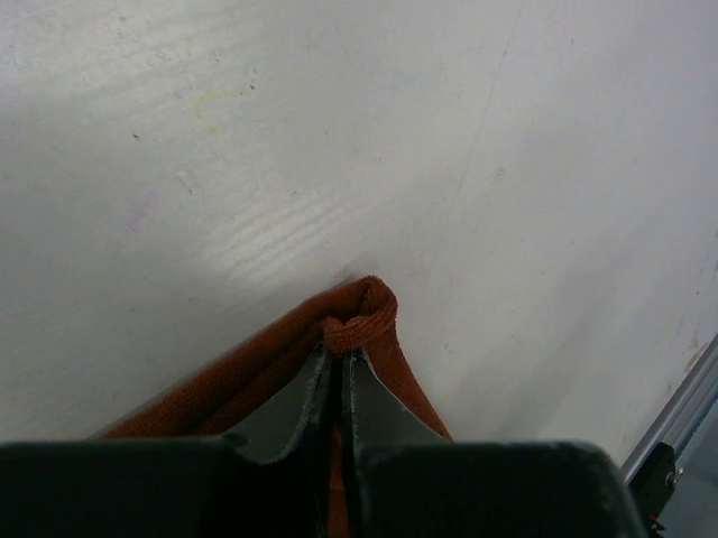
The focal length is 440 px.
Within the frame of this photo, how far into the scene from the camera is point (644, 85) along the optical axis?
249 mm

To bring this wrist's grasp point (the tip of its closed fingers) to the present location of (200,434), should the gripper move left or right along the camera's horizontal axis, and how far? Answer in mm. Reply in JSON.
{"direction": "left", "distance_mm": 44}

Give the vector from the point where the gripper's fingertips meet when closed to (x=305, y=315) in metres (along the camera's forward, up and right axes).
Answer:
(0.004, 0.010, -0.013)

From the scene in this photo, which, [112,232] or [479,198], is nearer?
[112,232]

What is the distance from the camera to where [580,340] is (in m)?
0.272

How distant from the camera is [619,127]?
0.244 metres

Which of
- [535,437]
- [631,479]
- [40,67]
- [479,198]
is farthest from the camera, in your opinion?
[631,479]

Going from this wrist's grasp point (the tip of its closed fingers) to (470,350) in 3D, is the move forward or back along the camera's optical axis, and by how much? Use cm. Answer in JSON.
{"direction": "forward", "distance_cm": 6.3}

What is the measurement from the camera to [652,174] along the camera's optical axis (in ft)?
0.910

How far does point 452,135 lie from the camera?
175 millimetres

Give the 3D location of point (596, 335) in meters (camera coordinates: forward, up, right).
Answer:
(0.283, -0.041, 0.150)

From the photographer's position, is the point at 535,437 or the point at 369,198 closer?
the point at 369,198

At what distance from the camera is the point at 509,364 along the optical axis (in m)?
0.233

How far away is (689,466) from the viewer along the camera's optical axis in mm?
485

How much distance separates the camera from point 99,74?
106 millimetres

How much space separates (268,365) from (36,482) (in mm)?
119

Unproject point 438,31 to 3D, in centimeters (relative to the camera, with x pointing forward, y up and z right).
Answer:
(16.0, 8.9, 2.6)

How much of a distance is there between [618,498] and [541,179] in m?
0.203

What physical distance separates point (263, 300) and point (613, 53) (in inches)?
8.62

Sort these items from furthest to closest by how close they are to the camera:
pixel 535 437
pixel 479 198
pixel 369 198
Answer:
pixel 535 437 → pixel 479 198 → pixel 369 198

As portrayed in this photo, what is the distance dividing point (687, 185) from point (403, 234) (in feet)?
0.861

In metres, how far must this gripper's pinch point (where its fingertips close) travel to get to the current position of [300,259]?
0.032

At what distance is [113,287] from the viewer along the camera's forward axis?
0.387 ft

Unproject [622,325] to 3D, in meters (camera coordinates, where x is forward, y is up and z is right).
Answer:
(0.302, -0.037, 0.178)

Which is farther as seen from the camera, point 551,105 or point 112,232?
point 551,105

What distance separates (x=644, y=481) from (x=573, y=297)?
235 millimetres
